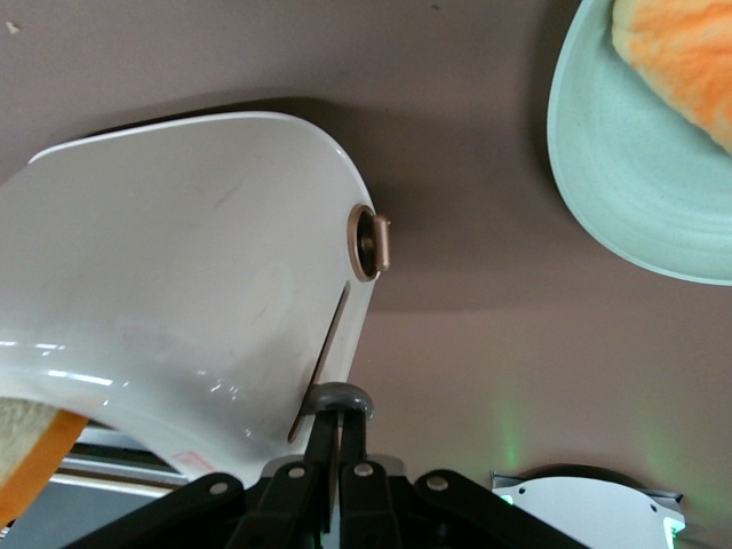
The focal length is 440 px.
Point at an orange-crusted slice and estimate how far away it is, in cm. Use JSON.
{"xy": [687, 57], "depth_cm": 14.7}
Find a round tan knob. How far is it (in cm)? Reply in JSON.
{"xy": [368, 244], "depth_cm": 22.3}
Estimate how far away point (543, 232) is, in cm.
25.3
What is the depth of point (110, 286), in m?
0.142
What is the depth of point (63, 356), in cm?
13.2
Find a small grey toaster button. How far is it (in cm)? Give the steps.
Pixel: (339, 398)
Edge pixels: (308, 396), (371, 402)
Span in the image = √((371 - 308)² + (402 - 396)²) = 63 px
Real span ≈ 2.3 cm
Distance = focal length · real span / span in the image = 440 · 2.3 / 63 = 16.1 cm
